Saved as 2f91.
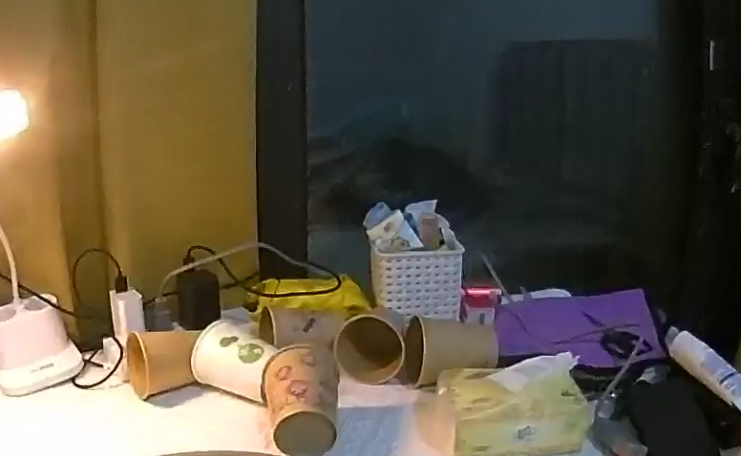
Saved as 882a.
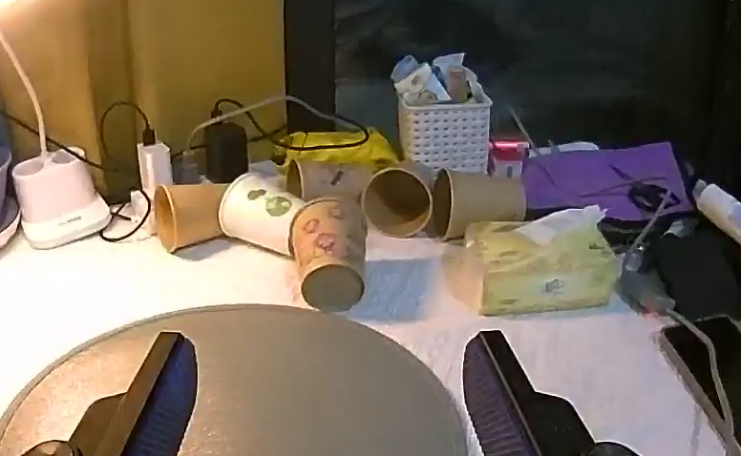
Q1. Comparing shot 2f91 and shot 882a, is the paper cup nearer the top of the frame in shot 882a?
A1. yes

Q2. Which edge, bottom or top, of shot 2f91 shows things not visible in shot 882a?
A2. top

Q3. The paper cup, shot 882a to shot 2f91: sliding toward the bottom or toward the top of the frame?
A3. toward the bottom

